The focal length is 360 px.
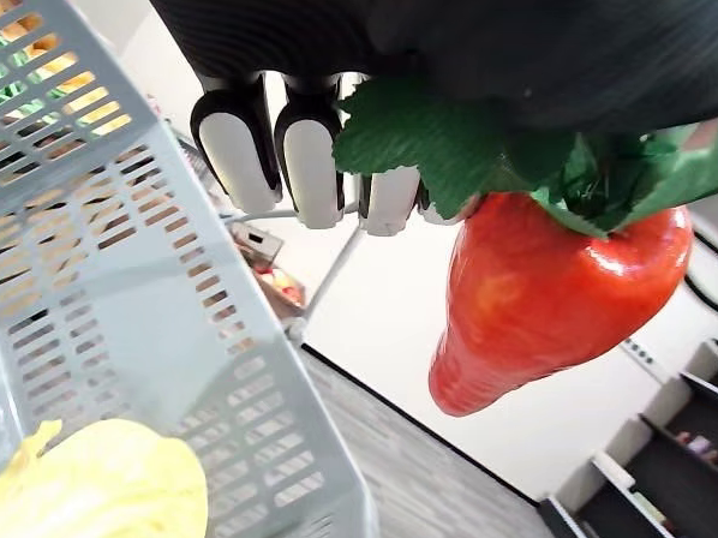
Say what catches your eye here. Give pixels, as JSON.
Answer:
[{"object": "orange carrot", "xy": [540, 304]}]

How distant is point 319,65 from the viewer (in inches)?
2.95

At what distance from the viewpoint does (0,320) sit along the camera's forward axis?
24.3cm

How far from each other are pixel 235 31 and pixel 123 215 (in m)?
0.247

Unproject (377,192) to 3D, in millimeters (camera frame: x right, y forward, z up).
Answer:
(5, 102, 21)

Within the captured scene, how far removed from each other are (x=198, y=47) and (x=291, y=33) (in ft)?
0.065

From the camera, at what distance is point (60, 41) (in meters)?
0.216

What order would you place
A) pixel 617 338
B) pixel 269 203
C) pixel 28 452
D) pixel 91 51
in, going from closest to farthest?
1. pixel 617 338
2. pixel 269 203
3. pixel 28 452
4. pixel 91 51

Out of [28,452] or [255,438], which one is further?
[255,438]

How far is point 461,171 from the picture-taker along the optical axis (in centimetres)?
7.9

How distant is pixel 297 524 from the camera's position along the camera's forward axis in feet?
0.719

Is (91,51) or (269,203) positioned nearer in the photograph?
(269,203)

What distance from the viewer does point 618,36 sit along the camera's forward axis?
5.0cm

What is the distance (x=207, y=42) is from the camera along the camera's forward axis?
70 millimetres

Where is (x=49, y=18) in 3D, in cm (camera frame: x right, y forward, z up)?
(-17.5, 20.6, 14.2)

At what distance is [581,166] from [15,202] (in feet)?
1.137

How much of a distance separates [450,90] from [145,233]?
25.9 centimetres

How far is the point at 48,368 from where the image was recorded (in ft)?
0.775
